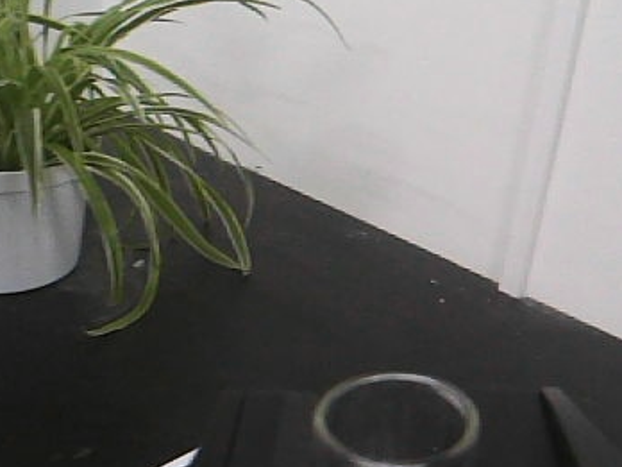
Determine whether the point at (467, 49) is positioned farther from the camera than the point at (20, 122). (Y/N) -> Y
What depth does the camera see the point at (526, 83) at (meters)? No need to be exact. -> approx. 0.88m
If you measured from the camera, would the point at (492, 367) or the point at (426, 192) be closer? -> the point at (492, 367)
Estimate the camera's range to the point at (261, 349). [meters] No need to be exact. -> approx. 0.81m
Could you estimate how far the point at (247, 306) is from the camera (meters)? No need to be exact. -> approx. 0.87m
